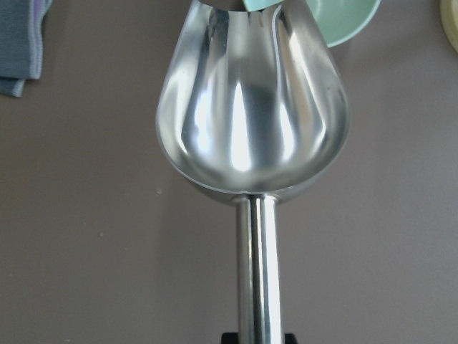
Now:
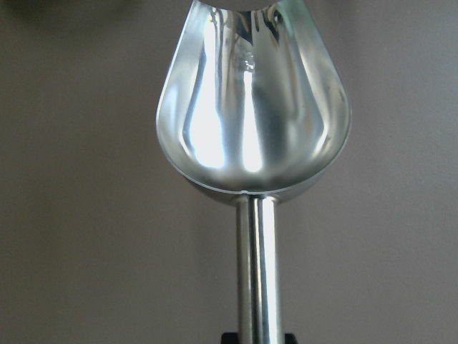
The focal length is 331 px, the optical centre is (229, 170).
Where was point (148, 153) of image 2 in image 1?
[328, 201]
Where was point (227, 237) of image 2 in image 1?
[373, 284]
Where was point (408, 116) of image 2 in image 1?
out of view
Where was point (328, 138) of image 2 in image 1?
moved
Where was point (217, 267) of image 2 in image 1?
[359, 306]
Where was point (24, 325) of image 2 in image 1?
[192, 313]
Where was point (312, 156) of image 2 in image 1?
moved
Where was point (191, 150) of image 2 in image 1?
moved
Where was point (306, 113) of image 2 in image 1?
moved
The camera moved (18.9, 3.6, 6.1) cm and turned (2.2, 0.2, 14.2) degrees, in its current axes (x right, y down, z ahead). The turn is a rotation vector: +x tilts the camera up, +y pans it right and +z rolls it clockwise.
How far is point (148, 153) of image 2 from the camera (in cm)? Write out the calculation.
Same point in image 1: (328, 201)
Lens distortion: small
With the camera's turn undone = (328, 201) rotated by (-2.2, -0.2, -14.2) degrees = (333, 189)
Disparity in x = 333 − 148 = 185 px
Pixels from centre = 333 − 229 = 104 px
Depth = (focal length × move right − pixels from centre × move ahead) / disparity = (331 × 18.9 − 104 × 6.1) / 185 = (6255.9 − 634.4) / 185 = 5621.5 / 185 = 30.4 cm
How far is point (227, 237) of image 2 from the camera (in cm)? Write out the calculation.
Same point in image 1: (373, 284)
Lens distortion: small
With the camera's turn undone = (373, 284) rotated by (-2.2, -0.2, -14.2) degrees = (399, 259)
Disparity in x = 399 − 227 = 172 px
Pixels from centre = 399 − 229 = 170 px
Depth = (focal length × move right − pixels from centre × move ahead) / disparity = (331 × 18.9 − 170 × 6.1) / 172 = (6255.9 − 1037) / 172 = 5218.9 / 172 = 30.3 cm
